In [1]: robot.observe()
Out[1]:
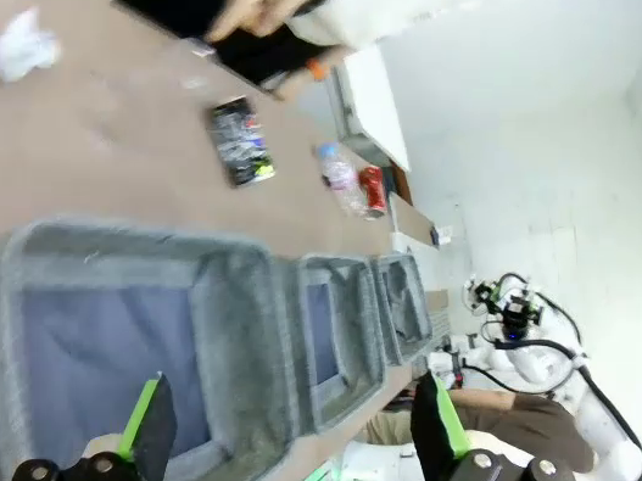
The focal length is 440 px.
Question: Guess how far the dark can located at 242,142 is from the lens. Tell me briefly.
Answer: About 54.3 cm from the camera.

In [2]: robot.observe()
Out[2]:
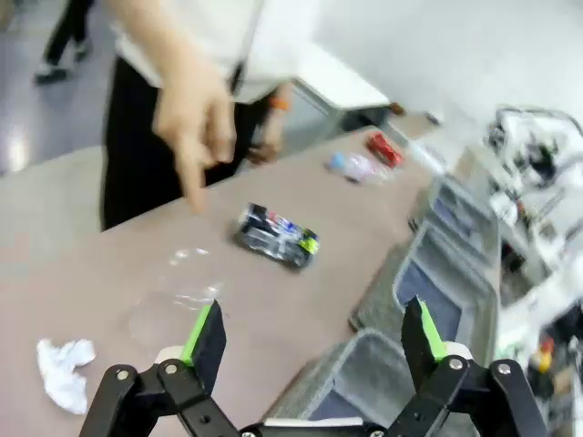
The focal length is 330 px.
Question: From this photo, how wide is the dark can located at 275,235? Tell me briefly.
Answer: Roughly 5.7 cm.

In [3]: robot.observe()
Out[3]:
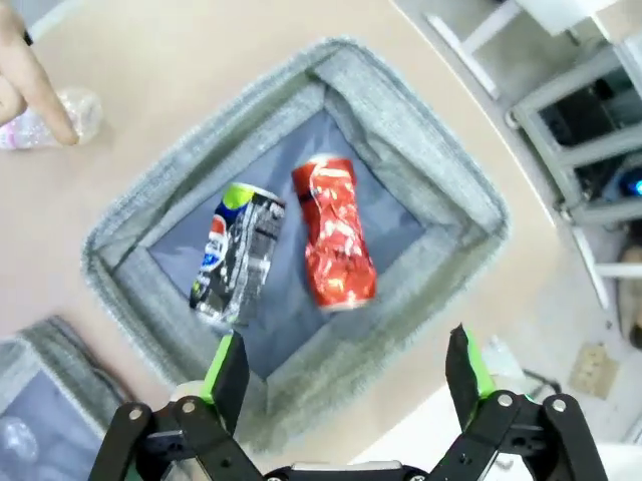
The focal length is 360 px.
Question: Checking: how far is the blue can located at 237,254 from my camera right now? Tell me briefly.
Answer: Looks like 26.8 cm.

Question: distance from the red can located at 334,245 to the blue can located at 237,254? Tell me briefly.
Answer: Straight line: 7.7 cm.

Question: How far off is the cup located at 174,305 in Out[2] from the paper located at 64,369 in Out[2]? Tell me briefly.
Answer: Somewhere around 14.6 cm.

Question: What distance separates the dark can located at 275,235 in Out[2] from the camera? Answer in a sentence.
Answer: It's about 43.9 cm away.

